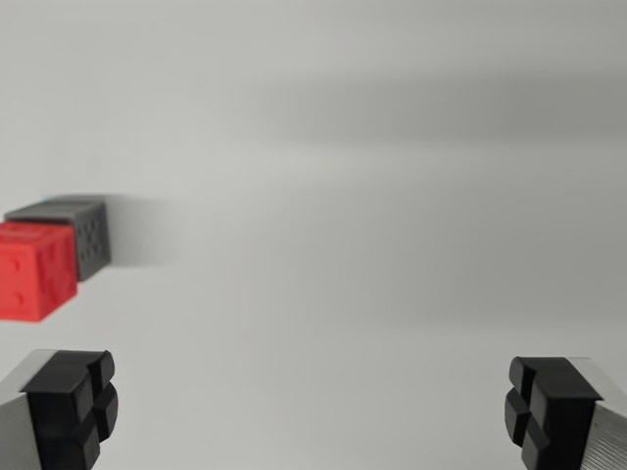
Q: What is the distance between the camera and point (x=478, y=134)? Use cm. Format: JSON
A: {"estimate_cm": 40.1}
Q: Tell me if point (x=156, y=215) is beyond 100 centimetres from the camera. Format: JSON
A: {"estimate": false}
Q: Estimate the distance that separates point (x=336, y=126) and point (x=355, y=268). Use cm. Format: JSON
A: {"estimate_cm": 12.1}
